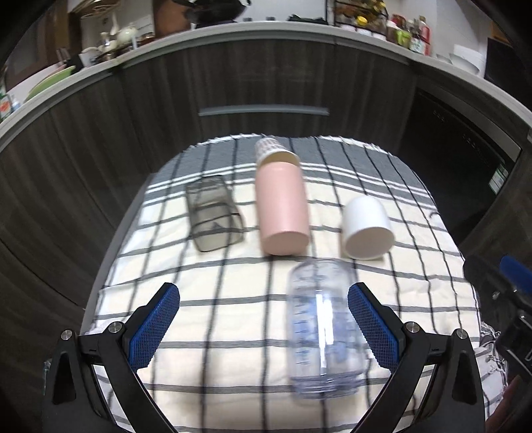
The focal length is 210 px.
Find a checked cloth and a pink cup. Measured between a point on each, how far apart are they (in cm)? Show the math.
Checked cloth: at (213, 300), depth ~ 22.0 cm
Pink cup: at (283, 210), depth ~ 23.0 cm
Difference across the image ~ 13.0 cm
Depth difference = 23.0 - 22.0 = 1.0 cm
Distance = sqrt(difference across the image**2 + depth difference**2) = sqrt(13.0**2 + 1.0**2) = 13.0 cm
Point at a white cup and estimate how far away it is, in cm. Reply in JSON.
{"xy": [366, 226], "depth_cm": 20.7}
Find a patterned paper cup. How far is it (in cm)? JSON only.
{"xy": [269, 150], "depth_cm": 30.3}
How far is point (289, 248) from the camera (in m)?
0.242
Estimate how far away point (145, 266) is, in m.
0.246
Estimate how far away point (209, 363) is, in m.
0.172
